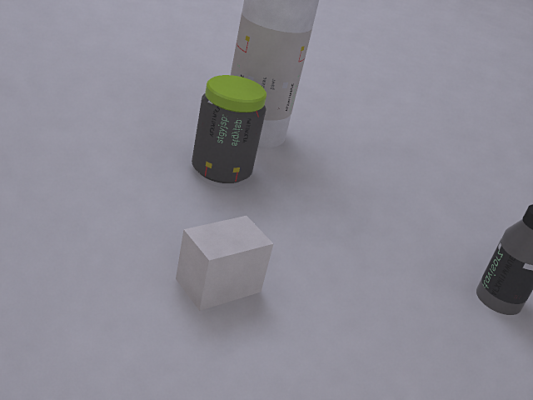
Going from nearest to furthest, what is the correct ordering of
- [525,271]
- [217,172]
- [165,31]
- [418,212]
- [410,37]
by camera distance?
[525,271] → [217,172] → [418,212] → [165,31] → [410,37]

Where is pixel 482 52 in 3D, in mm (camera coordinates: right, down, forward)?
(479, -327, 1403)

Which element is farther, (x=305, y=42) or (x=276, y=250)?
(x=305, y=42)

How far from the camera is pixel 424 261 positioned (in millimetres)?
679

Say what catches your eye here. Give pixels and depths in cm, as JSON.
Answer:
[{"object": "jar", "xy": [229, 128], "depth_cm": 68.4}]

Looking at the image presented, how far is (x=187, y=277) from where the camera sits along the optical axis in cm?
55.5

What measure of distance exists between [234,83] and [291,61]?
0.312ft

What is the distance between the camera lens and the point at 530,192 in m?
0.869

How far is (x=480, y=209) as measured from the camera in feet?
2.624

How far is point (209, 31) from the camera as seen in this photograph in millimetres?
1154

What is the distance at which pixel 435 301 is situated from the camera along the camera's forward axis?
2.051 feet

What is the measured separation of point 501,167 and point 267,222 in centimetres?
42.1

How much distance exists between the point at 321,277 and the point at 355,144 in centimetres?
31.3

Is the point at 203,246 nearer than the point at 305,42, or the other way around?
the point at 203,246

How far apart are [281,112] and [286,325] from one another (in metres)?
0.331

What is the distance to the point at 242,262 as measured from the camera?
544 millimetres

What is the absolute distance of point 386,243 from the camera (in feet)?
2.271

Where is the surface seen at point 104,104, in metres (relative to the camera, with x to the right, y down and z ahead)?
(-0.213, -0.125, 0.832)
